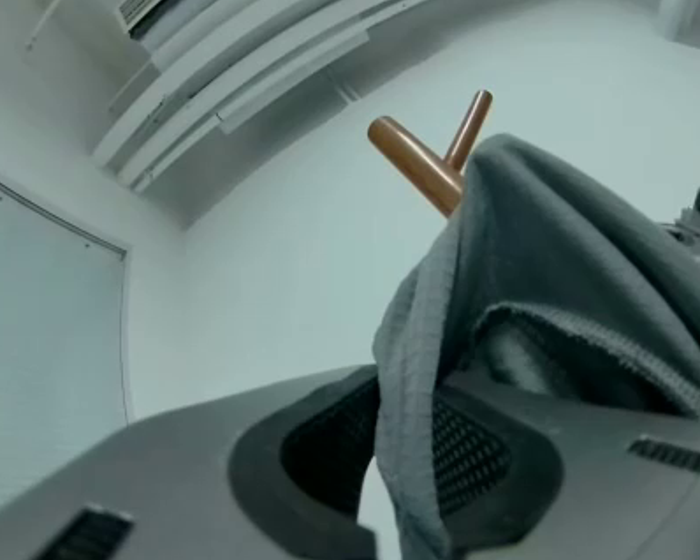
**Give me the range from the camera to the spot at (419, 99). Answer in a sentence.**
That's 34.4 inches.

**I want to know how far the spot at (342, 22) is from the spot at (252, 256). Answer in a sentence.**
That's roughly 39.3 inches.

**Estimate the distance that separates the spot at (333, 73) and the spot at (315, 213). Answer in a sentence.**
It comes to 32.7 inches.

